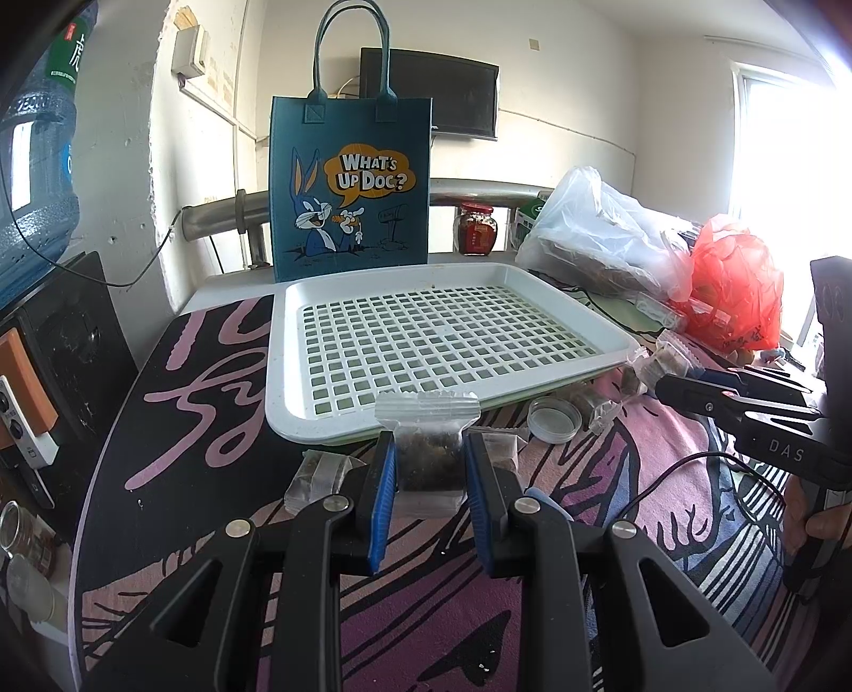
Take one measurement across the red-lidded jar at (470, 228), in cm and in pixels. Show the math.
Actual size ≈ 8.3 cm
Opposite edges: (454, 227), (497, 231)
Apparent size = sqrt((497 - 454)^2 + (231 - 227)^2) = 43 px
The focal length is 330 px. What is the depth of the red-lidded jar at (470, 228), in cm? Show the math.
Distance = focal length * actual size / apparent size = 330 * 8.3 / 43 = 63.7 cm
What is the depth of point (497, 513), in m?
0.071
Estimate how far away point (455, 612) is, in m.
0.116
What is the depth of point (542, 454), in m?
0.202
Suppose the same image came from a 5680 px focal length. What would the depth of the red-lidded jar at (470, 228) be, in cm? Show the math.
Distance = focal length * actual size / apparent size = 5680 * 8.3 / 43 = 1096.4 cm
